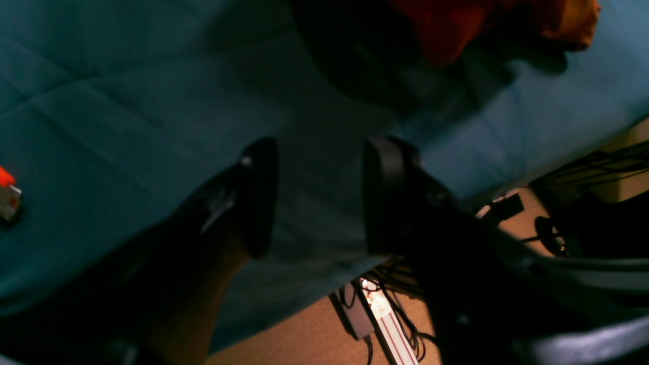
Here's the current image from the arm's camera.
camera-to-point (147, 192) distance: 18.1 centimeters.
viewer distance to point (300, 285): 19.3 centimeters.
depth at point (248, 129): 19.9 centimeters.
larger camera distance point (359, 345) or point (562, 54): Point (359, 345).
